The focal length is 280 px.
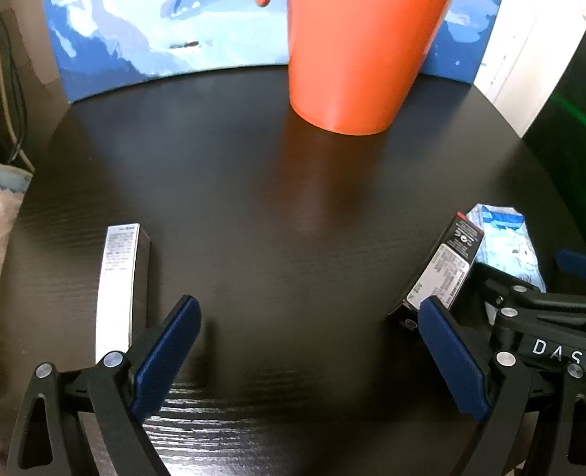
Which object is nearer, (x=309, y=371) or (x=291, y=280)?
(x=309, y=371)

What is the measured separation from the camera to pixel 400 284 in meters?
0.141

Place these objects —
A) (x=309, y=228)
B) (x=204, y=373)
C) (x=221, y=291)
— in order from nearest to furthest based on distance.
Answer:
1. (x=204, y=373)
2. (x=221, y=291)
3. (x=309, y=228)

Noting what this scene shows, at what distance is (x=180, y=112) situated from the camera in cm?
20.4

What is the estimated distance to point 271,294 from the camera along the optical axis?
13.6cm

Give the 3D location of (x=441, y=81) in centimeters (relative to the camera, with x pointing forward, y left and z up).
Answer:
(26.5, -17.4, 18.5)

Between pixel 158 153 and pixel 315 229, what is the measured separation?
0.124m

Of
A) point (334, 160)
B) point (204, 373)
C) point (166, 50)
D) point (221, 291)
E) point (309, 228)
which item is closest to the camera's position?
point (204, 373)

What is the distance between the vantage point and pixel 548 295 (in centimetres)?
8.2

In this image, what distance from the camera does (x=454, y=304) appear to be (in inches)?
5.34

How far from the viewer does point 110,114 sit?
20.5 centimetres

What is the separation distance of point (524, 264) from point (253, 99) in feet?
0.774

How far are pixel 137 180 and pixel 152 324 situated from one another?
98 millimetres

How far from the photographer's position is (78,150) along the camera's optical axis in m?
0.182

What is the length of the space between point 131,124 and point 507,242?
11.52 inches

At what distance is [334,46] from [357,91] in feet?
0.116

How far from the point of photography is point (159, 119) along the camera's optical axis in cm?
19.9

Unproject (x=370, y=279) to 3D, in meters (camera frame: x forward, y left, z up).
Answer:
(0.142, -0.040, -0.022)

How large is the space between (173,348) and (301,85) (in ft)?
0.586

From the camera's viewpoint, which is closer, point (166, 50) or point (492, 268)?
point (492, 268)

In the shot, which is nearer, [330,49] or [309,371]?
[309,371]

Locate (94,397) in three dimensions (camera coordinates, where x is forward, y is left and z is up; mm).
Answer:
(52, 53, -43)

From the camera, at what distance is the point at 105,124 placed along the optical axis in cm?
19.7
